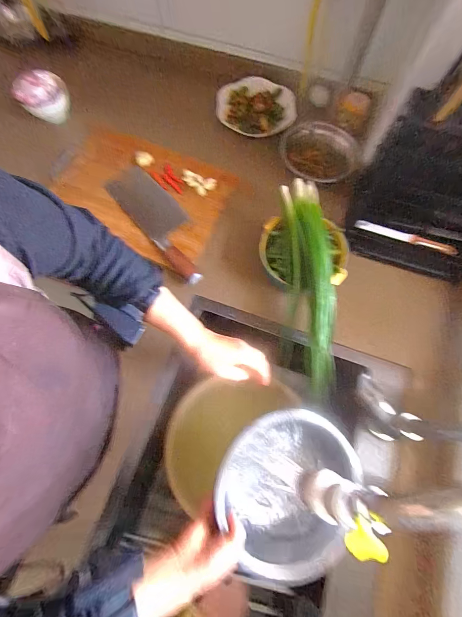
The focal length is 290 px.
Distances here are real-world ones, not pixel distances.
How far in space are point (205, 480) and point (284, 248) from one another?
46.6 centimetres

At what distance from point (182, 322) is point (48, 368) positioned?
194 millimetres

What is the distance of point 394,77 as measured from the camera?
69.9cm

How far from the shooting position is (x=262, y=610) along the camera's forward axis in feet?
1.67

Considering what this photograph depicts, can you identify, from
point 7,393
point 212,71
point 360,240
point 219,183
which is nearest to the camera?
point 7,393

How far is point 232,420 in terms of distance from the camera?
62.6 cm

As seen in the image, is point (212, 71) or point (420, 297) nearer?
point (420, 297)

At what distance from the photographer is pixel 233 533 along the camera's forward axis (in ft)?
1.31

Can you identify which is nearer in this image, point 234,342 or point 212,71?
point 234,342

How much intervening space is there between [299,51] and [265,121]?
200 mm

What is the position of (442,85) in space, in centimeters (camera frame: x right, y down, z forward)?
(30.8, -32.4, 42.9)

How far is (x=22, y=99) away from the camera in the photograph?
2.278ft

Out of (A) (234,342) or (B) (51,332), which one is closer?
(B) (51,332)

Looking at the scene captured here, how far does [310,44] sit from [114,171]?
1.787 feet

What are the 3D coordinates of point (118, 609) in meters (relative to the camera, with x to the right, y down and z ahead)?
(-0.117, 0.312, 0.306)

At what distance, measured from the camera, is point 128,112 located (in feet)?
3.33

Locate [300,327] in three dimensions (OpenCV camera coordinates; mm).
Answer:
(138, 37, 586)

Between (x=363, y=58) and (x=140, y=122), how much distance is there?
73.1 centimetres

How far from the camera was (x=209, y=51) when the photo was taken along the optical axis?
2.566 ft

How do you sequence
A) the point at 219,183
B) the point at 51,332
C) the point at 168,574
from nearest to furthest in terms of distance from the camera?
the point at 51,332 → the point at 168,574 → the point at 219,183

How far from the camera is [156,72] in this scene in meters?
0.89

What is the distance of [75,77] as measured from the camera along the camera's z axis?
0.93m

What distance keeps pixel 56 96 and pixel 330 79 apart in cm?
66.9
